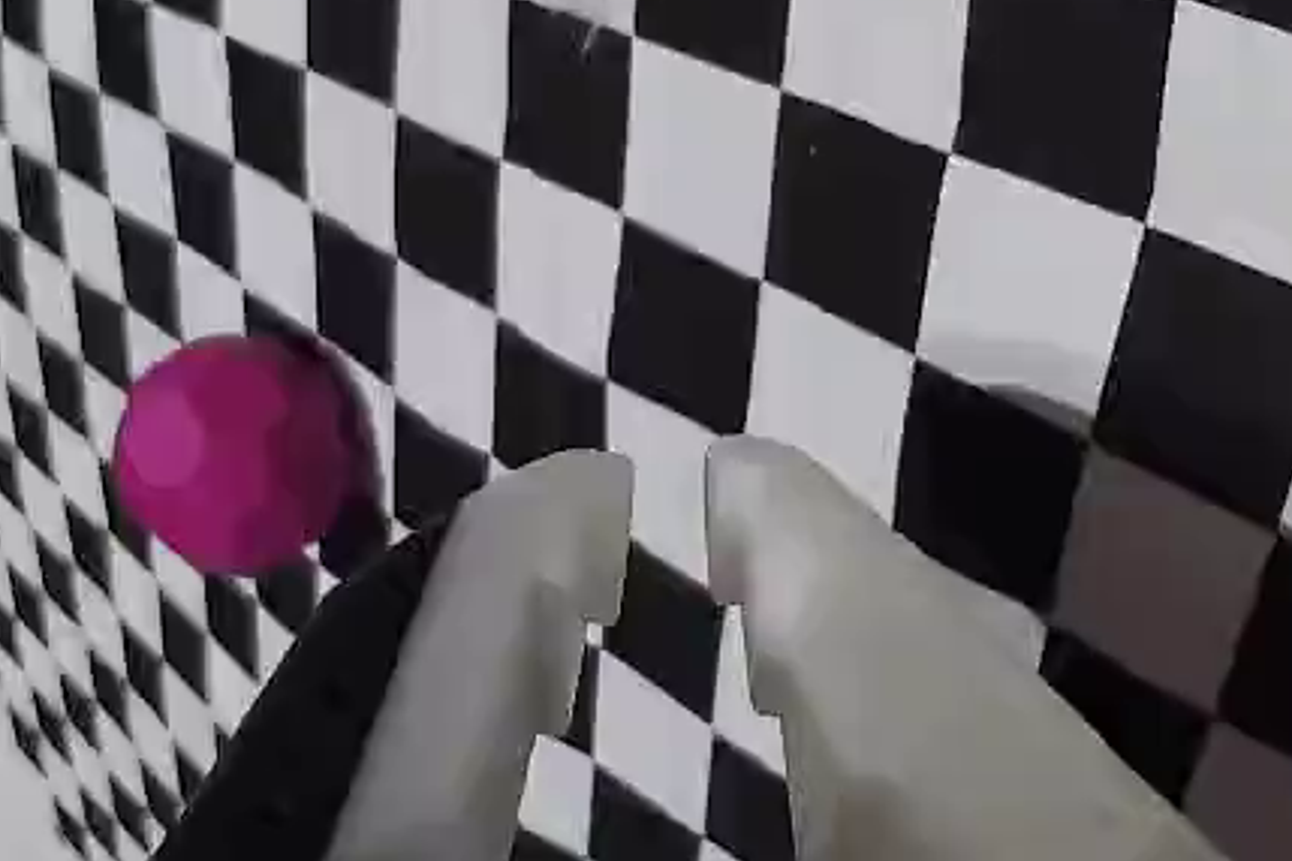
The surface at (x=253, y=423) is 0.02 meters above the tabletop.
